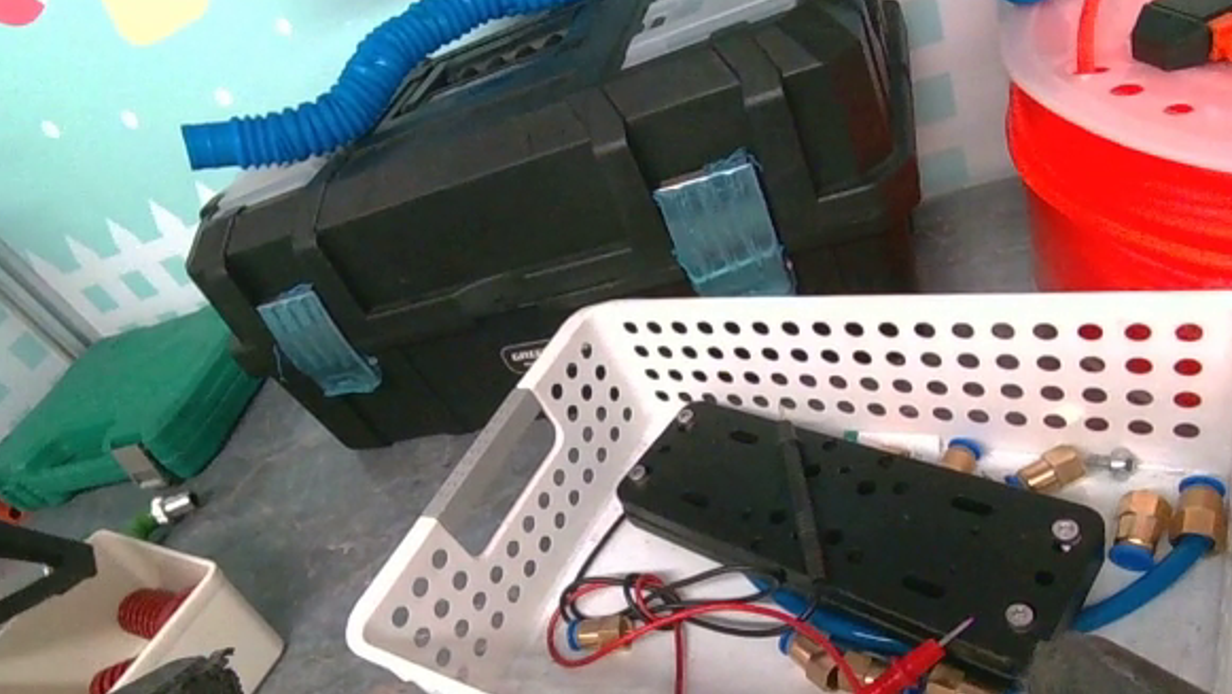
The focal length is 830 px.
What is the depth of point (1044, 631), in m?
0.27
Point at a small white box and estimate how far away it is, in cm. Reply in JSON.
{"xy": [28, 680], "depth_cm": 46.9}
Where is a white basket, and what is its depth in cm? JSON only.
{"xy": [1023, 376], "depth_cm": 32.3}
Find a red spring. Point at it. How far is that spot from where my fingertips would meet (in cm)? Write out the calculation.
Where the fingertips would meet: at (612, 690), depth ~ 9.6 cm
Red spring: at (147, 610), depth ~ 49.1 cm
Ahead = object depth - fingertip depth = 49.1 - 9.6 = 39.5 cm
Right of the fingertips ~ -27.6 cm
Down from the fingertips ~ 9.0 cm
Distance = sqrt(ahead**2 + right**2 + down**2) = sqrt(39.5**2 + (-27.6)**2 + 9.0**2) = 49.0 cm
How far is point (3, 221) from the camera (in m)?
0.77
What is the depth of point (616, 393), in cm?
44.1
